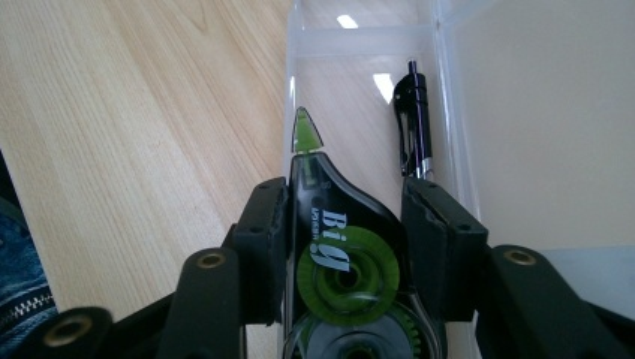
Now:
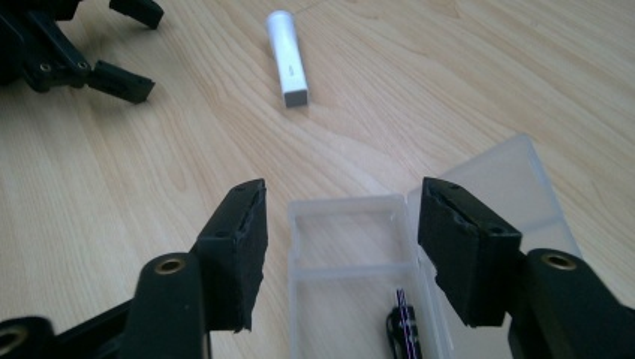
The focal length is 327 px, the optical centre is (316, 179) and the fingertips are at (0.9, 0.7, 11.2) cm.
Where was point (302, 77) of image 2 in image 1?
out of view
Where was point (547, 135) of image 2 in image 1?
out of view
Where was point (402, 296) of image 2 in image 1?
[414, 67]
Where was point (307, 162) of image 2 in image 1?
out of view
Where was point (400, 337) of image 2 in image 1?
[407, 103]
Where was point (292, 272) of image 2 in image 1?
[291, 46]
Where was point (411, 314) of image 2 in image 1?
[421, 82]
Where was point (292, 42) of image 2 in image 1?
out of view
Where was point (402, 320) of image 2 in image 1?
[411, 87]
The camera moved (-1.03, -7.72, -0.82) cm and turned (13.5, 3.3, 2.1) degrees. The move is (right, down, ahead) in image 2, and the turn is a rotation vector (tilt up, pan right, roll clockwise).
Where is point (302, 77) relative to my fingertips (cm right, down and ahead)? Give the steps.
Match in image 1: out of view, so can't triangulate
Depth by eye ~ 24.6 cm
Right of the camera = (x - centre x) * depth / focal length = (302 - 316) * 24.6 / 327 = -1.1 cm
Down from the camera = (y - centre y) * depth / focal length = (77 - 179) * 24.6 / 327 = -7.7 cm
From the fingertips = (right, down, depth) - fingertips = (-1.1, -7.7, 24.6) - (0.9, 0.7, 11.2) = (-2.0, -8.4, 13.4) cm
Is that point where the fingertips would close? no
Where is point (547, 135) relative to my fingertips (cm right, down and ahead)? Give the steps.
Match in image 1: out of view, so can't triangulate
Depth by eye ~ 24.0 cm
Right of the camera ~ 17.1 cm
Down from the camera ~ -3.3 cm
From the fingertips = (right, down, depth) - fingertips = (17.1, -3.3, 24.0) - (0.9, 0.7, 11.2) = (16.2, -4.0, 12.8) cm
Is that point where the fingertips would close? no
